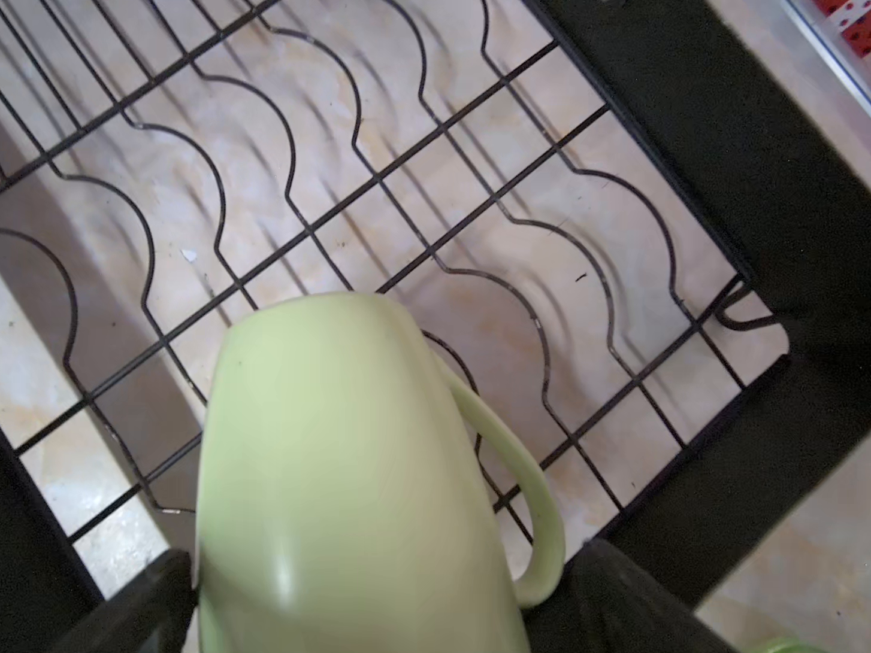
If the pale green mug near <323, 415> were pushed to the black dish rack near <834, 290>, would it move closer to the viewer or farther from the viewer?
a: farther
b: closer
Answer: a
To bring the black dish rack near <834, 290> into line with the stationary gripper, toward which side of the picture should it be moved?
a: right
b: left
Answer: b
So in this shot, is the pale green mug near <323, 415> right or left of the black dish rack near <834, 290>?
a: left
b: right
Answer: a
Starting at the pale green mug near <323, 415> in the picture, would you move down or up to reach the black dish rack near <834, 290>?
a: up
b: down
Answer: a
